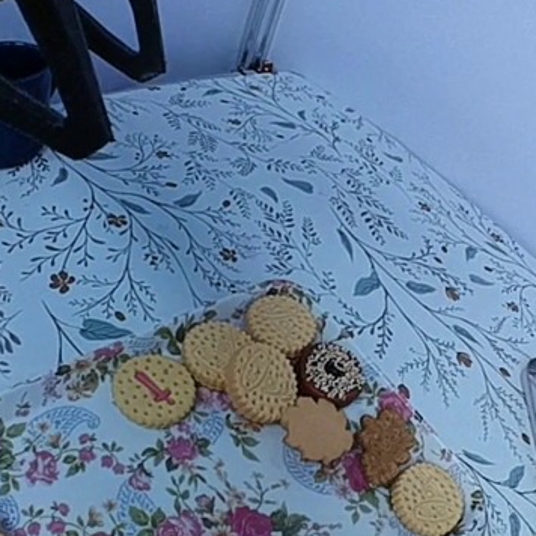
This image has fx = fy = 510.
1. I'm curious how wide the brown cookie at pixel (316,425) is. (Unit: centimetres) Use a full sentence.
To grasp the brown cookie at pixel (316,425), the gripper must open about 4.0 cm.
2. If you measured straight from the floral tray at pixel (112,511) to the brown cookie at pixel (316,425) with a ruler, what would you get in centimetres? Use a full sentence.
The straight-line distance between the floral tray at pixel (112,511) and the brown cookie at pixel (316,425) is 12.5 cm.
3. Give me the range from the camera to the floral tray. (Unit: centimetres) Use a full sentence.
The z-distance from the camera to the floral tray is 24.3 cm.
